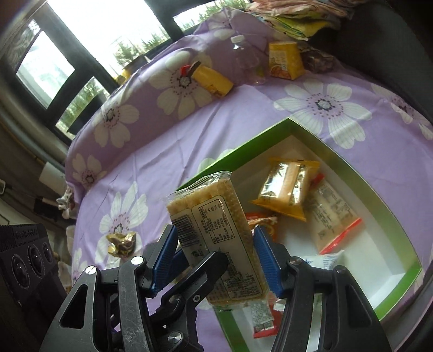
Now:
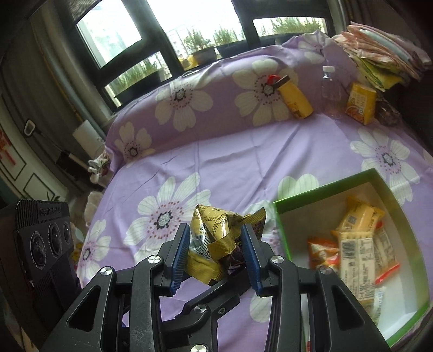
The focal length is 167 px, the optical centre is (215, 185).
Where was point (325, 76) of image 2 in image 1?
[236, 47]
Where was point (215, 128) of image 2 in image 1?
[147, 134]
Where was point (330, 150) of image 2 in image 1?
[250, 117]
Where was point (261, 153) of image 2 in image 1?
[183, 144]
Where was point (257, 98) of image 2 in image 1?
[176, 92]
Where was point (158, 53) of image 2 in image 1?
[93, 78]
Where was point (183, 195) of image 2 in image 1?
[127, 205]
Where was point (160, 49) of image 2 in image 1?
[94, 74]
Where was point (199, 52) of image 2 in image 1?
[130, 64]
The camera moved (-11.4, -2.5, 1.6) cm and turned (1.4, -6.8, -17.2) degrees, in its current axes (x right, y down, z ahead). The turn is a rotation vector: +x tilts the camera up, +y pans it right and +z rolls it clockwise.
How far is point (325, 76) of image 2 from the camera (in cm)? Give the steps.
In image 1: (236, 47)
Lens distortion: too large to triangulate
Depth ≈ 34.2 cm
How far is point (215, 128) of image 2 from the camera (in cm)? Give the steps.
In image 1: (147, 134)
Lens distortion: too large to triangulate
Depth ≈ 54.7 cm
